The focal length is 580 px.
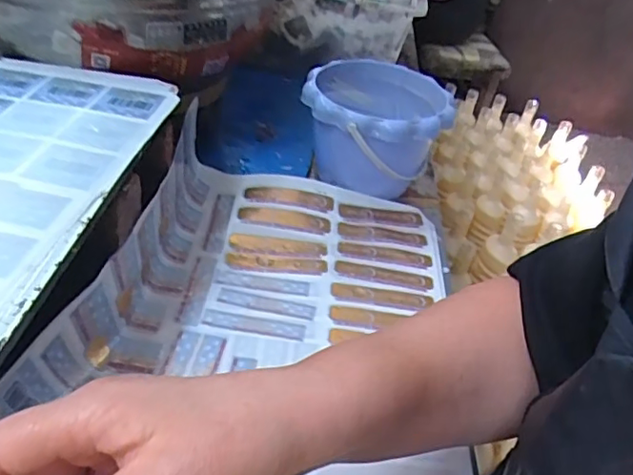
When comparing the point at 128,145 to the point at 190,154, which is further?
the point at 190,154

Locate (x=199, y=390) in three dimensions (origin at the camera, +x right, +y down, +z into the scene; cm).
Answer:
(-4.5, 5.8, 22.2)

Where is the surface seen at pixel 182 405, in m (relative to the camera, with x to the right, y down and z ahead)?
(-0.049, 0.062, 0.213)

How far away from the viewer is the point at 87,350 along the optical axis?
400mm

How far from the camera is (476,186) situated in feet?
4.621

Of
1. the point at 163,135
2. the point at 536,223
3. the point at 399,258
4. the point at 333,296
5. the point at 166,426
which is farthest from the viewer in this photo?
the point at 536,223

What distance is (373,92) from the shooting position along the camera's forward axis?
25.33 inches

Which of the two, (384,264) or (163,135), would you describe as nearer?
(163,135)

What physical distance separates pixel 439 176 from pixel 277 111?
2.485 ft

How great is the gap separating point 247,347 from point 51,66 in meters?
0.290

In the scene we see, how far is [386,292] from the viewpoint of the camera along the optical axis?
20.60 inches

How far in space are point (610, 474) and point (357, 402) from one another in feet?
0.322

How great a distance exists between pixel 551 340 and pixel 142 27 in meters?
0.390

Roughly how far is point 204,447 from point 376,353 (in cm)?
9.6

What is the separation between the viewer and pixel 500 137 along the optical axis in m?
1.632

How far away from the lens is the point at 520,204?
1.360 m

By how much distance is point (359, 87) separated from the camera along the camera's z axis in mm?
644

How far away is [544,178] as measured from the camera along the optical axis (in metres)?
1.541

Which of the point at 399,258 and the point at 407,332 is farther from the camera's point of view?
the point at 399,258

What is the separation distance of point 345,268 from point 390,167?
4.59 inches

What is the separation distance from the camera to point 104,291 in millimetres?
405

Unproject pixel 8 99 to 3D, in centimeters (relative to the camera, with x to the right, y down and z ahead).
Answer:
(-23.7, -10.6, 44.6)

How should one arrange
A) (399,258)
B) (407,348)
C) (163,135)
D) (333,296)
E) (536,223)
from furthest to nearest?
1. (536,223)
2. (399,258)
3. (333,296)
4. (163,135)
5. (407,348)
